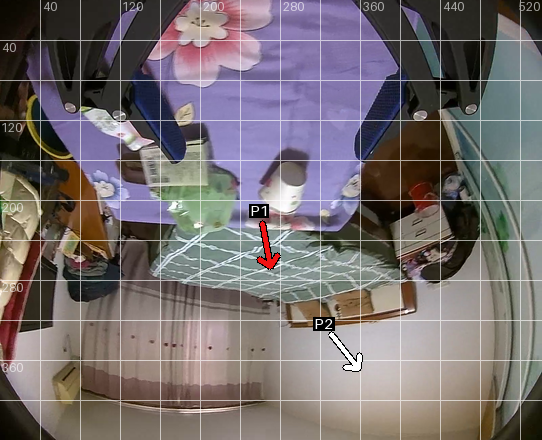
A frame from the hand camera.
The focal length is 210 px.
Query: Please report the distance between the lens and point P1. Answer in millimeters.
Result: 1531 millimetres
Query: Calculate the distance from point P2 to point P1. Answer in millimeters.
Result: 1816 millimetres
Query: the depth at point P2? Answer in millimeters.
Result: 1852 millimetres
